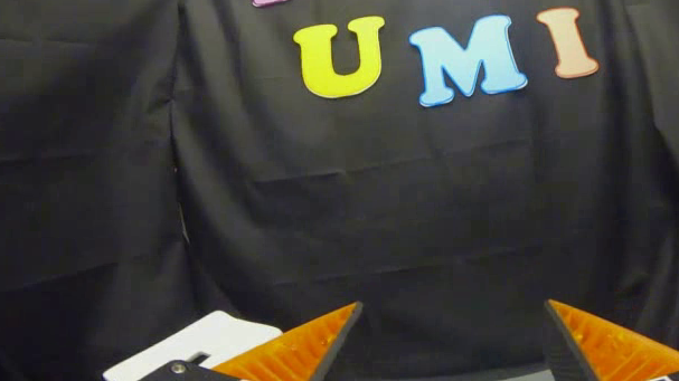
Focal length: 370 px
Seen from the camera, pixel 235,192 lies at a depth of 127.4 cm.
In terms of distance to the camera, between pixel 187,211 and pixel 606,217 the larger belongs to pixel 187,211.
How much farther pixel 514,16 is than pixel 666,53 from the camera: 30.3 cm.
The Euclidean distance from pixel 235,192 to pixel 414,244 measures 64.5 cm.
